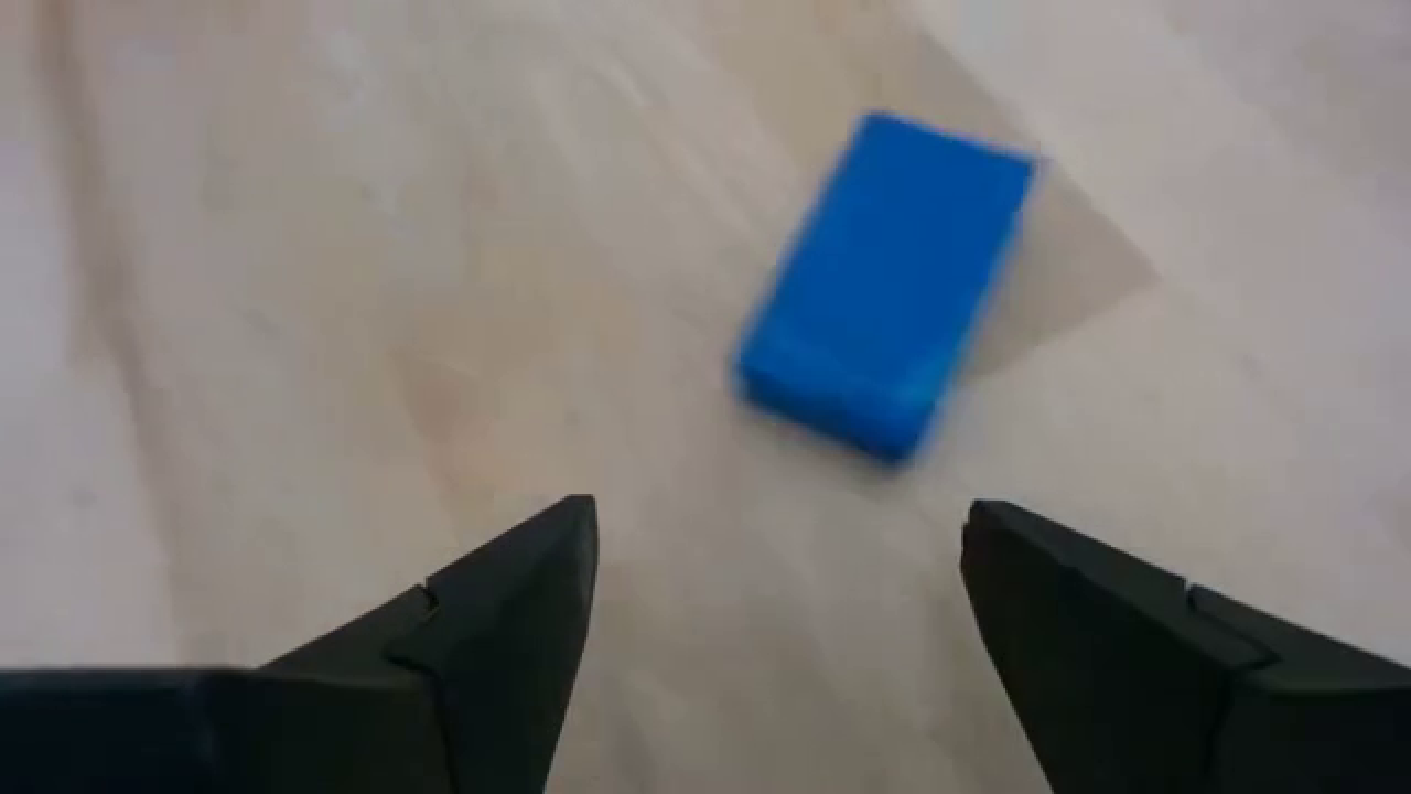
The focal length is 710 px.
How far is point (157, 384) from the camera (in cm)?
14.5
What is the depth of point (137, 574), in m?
0.129
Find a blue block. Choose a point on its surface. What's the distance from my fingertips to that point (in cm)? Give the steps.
Where the fingertips would meet: pixel (778, 521), depth ≈ 10.9 cm
Blue block: pixel (887, 281), depth ≈ 12.5 cm
Forward = object depth - fingertip depth = 12.5 - 10.9 = 1.6 cm
Right of the fingertips ≈ 2.1 cm
Down from the fingertips ≈ -3.9 cm
Straight-line distance = √(forward² + right² + down²) = √(1.6² + 2.1² + (-3.9)²) = 4.7 cm
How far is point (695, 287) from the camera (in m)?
0.145
